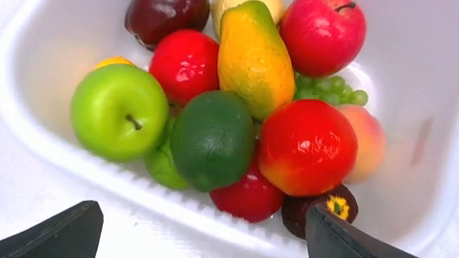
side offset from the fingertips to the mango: right 3.4 centimeters
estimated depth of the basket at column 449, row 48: 31.3 centimeters
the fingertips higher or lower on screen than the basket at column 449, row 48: lower
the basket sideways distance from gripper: right 19.7 centimeters
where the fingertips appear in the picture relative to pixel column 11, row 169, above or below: below
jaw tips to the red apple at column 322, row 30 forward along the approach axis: 23.3 centimeters
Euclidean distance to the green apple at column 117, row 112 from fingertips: 17.0 centimeters
